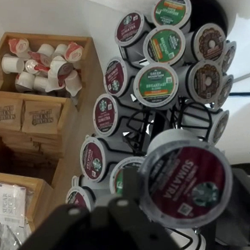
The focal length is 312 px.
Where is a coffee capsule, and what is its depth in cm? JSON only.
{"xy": [186, 185], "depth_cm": 15.5}
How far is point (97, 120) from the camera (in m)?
0.37
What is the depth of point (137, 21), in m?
0.40
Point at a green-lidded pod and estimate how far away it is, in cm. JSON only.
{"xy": [155, 85], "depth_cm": 34.6}
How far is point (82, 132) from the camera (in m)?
0.54
